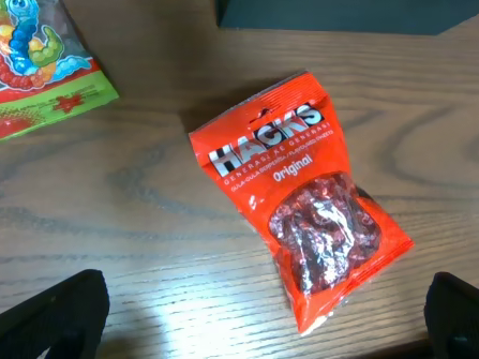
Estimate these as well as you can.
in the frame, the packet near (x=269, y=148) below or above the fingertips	above
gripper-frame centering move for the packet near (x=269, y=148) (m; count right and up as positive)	[0.004, -0.024]
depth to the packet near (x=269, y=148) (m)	0.243
